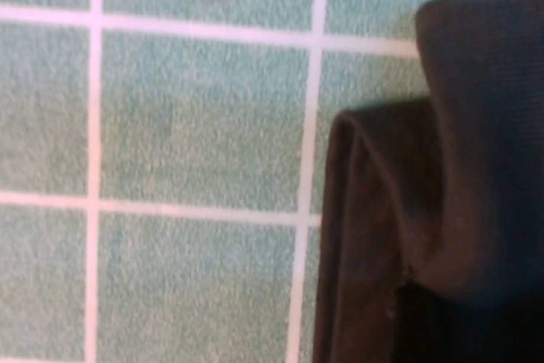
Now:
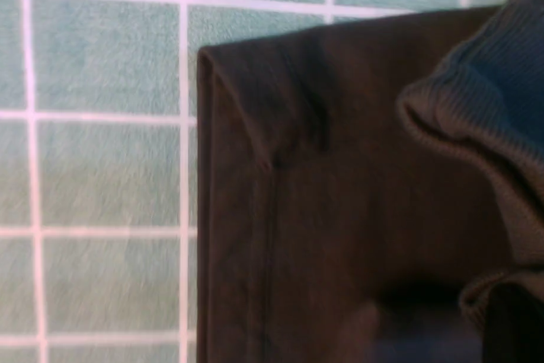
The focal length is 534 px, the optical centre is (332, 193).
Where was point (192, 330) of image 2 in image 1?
out of view
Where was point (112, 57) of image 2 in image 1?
[209, 125]
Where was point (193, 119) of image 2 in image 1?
[315, 216]
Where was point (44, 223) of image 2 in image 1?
[101, 351]
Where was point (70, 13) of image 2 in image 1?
[155, 61]
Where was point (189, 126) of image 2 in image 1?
[309, 228]
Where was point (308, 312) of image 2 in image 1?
out of view
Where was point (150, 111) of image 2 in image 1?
[257, 203]
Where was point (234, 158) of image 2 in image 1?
[373, 279]
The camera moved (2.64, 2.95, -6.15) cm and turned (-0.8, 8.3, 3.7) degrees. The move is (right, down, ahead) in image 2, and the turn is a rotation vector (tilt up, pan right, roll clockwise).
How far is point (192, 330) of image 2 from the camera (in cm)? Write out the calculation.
In image 1: out of view, so can't triangulate
Depth by eye ≈ 19.5 cm
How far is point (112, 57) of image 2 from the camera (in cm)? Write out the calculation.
In image 1: (209, 125)
Lens distortion: small
Corrected for the turn = (209, 125) rotated by (0.8, -8.3, -3.7) degrees = (119, 125)
Shift in y = 125 − 57 = 68 px
Pixels from centre = 125 − 193 = -68 px
Depth = (focal length × move down − pixels from centre × move ahead) / shift = (534 × 2.95 − (-68) × (-6.15)) / 68 = (1575.3 − 418.2) / 68 = 1157.1 / 68 = 17.0 cm
